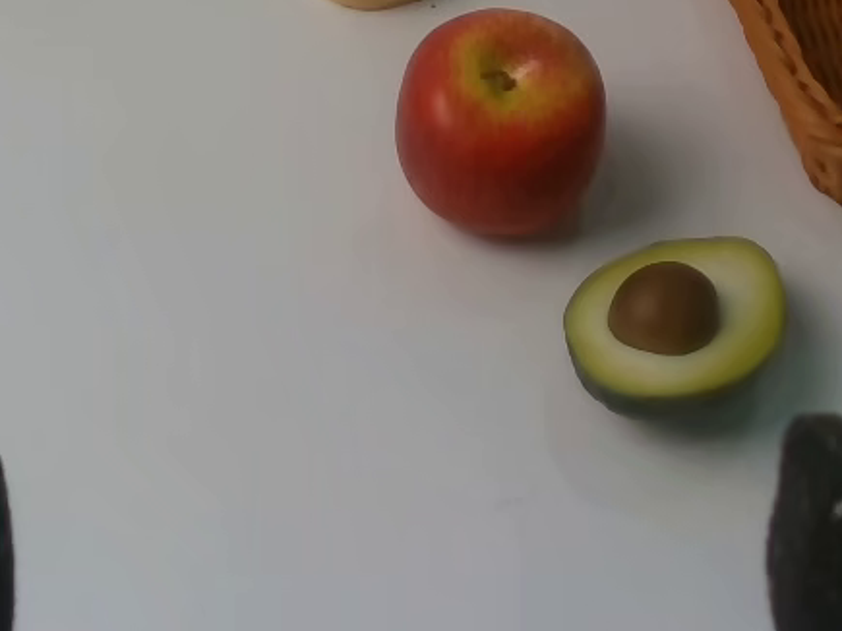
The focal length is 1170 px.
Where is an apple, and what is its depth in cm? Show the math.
Pixel: (502, 105)
Edges: (488, 235), (513, 10)
Span in the image = √((513 - 488)² + (235 - 10)²) = 226 px
Physical span ≈ 8.6 cm
Distance from the camera = focal length × physical span / span in the image = 1170 × 8.6 / 226 = 44.5 cm
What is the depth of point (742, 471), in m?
0.41
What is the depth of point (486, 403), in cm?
42.6
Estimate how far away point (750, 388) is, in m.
0.43
